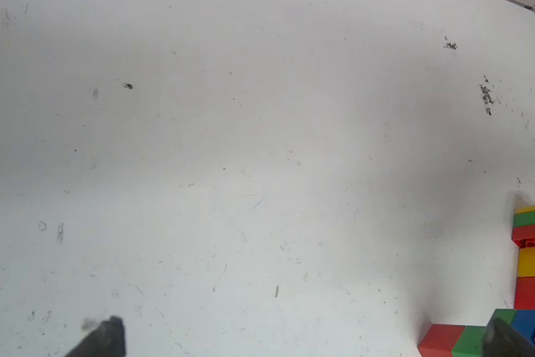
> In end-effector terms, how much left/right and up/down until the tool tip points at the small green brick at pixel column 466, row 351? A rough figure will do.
right 135 mm, down 195 mm
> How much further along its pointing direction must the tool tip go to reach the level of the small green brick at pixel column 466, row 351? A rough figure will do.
124 mm
